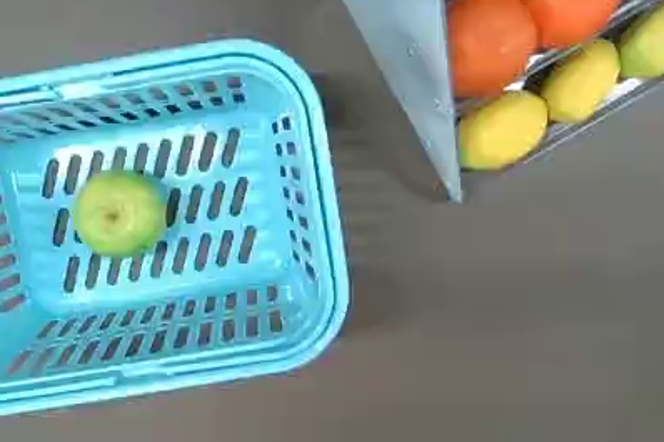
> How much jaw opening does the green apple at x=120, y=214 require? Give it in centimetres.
8.2 centimetres.
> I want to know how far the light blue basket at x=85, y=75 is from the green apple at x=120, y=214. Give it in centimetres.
15.2 centimetres.
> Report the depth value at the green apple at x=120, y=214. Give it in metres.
0.561 metres.
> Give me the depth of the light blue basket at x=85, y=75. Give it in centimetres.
43.4 centimetres.
